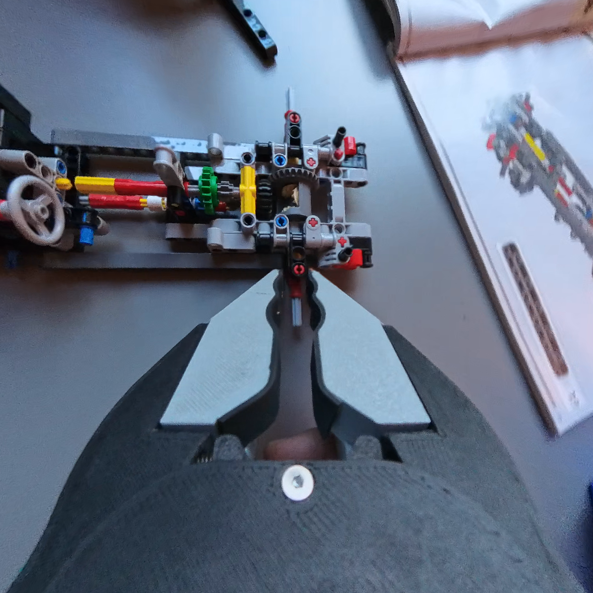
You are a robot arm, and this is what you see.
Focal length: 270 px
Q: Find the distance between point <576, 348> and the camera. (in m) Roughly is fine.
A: About 0.17 metres
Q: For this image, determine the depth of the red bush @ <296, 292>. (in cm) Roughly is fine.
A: About 14 centimetres
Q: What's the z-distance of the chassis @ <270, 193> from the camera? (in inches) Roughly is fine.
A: About 5 inches
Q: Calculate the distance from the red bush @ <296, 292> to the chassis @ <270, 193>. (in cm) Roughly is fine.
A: About 5 centimetres
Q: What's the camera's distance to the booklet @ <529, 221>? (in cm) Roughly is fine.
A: About 18 centimetres
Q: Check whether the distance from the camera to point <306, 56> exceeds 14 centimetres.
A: Yes
